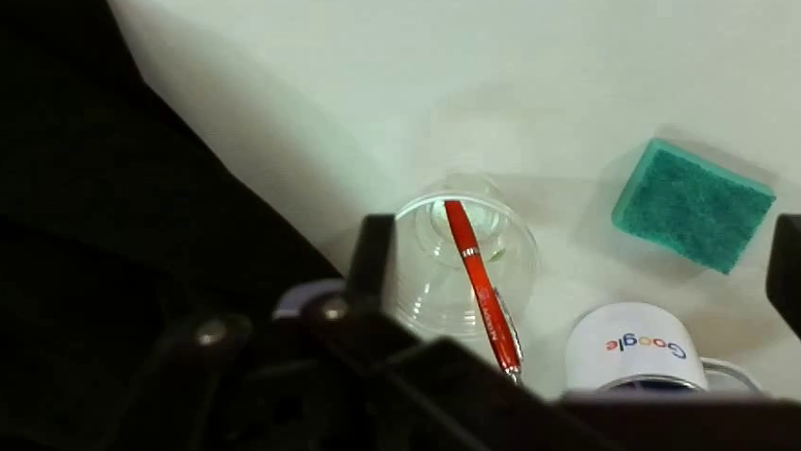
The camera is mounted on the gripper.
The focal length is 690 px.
From the green sponge at (691, 206) to the white mug at (628, 342): what is the 3D move in camera-relative left/right, up/down and forward/back?
1: left 1 inch / up 3 inches / forward 0 inches 2: right 1 inch / down 3 inches / forward 0 inches 3: left 1 inch / down 3 inches / forward 0 inches 4: right 1 inch / up 3 inches / forward 0 inches
Answer: 3
From this view, does the green sponge appear narrower than 6 inches?
1: No 2: Yes
Answer: 2
